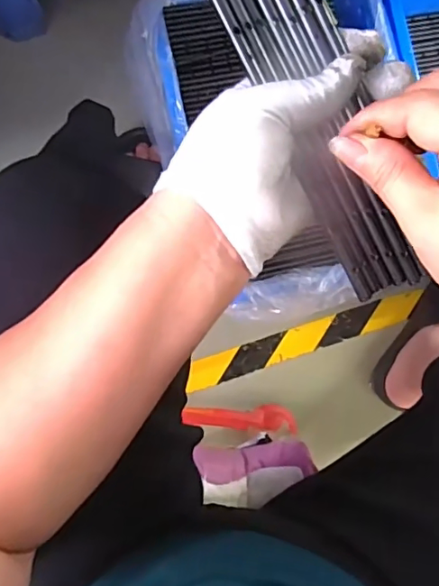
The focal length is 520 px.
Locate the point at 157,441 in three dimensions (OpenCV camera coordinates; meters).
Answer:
(-0.044, 0.110, 0.409)

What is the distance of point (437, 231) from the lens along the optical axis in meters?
0.22

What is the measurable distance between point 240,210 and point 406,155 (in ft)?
0.26

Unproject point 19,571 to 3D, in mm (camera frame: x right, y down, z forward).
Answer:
(-98, 138, 285)

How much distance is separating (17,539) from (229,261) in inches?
6.86

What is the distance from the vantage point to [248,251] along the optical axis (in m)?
0.25

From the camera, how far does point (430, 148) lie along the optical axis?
214 millimetres

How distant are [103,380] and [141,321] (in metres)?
0.03

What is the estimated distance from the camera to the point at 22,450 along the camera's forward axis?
259mm

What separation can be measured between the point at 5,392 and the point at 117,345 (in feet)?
0.18

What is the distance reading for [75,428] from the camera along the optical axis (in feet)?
0.87

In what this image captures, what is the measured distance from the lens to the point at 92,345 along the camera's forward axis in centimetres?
25.0

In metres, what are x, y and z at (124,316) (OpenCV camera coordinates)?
(-0.042, 0.010, 0.248)

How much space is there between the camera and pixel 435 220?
0.22 metres

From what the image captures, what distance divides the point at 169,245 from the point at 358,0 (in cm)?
62.5

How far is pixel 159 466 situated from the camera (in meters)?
0.40

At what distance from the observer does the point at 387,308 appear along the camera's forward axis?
30.60 inches
